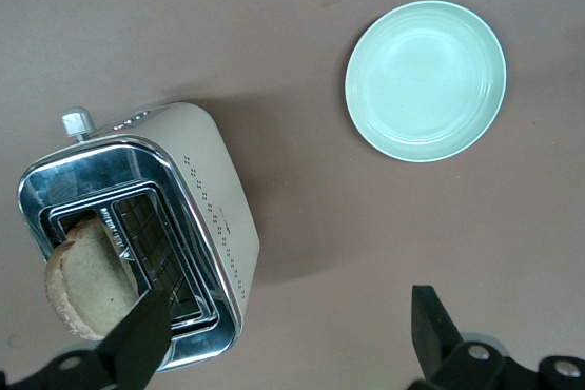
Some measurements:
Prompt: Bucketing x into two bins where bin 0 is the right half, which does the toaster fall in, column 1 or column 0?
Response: column 1

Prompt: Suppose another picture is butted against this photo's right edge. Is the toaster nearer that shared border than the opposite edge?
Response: no

